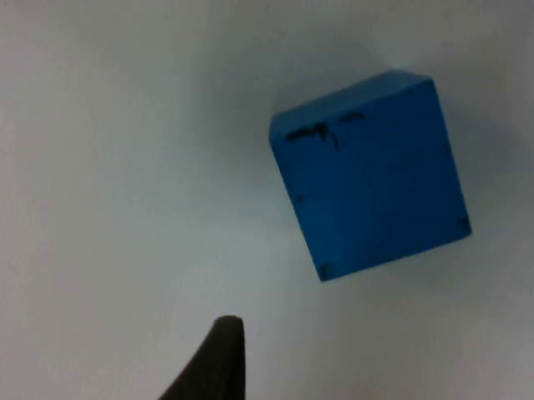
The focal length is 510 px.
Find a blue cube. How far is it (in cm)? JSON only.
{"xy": [372, 176], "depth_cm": 15.1}
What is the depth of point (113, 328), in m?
0.228
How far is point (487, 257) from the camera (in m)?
0.212
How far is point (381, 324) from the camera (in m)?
0.223
